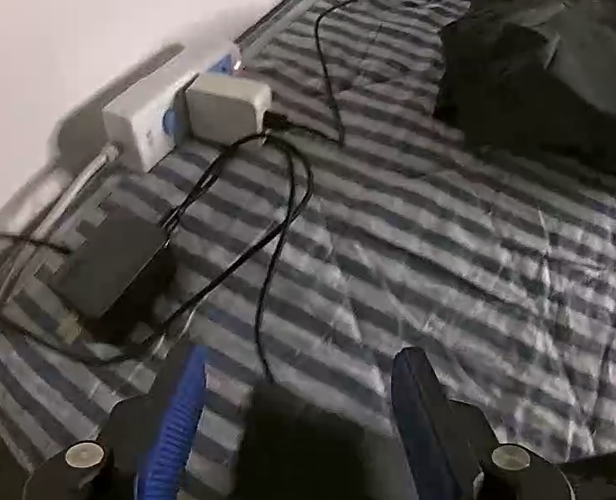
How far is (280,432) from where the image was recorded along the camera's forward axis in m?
0.260

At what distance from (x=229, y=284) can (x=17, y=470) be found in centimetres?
17.6

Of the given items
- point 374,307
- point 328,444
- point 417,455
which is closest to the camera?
point 417,455

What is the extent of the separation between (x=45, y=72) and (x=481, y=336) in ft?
1.061

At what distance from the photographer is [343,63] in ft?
1.391

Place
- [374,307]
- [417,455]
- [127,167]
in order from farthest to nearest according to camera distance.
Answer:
1. [127,167]
2. [374,307]
3. [417,455]

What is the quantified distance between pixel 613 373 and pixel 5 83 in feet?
1.363

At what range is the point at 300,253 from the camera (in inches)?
12.59

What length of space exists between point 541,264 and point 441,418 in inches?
9.93

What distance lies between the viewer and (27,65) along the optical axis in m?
0.287

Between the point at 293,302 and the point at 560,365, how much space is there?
0.162 meters

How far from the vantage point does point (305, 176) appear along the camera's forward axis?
355 millimetres

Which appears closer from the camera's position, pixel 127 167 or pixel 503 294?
pixel 503 294

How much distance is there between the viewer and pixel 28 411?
0.266 m

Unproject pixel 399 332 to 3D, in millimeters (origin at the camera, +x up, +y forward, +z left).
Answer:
(-47, 288, -52)

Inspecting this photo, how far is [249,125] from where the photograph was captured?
35.1 centimetres

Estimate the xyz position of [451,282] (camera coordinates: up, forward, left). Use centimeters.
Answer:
(-2.0, 30.4, -8.6)

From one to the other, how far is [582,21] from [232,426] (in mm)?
384

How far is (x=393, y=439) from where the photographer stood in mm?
254

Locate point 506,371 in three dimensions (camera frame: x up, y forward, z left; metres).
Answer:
(-0.069, 0.272, -0.111)

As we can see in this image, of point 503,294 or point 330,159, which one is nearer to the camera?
point 503,294

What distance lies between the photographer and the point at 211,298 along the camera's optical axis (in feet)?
1.003

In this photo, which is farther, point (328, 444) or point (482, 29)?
point (482, 29)
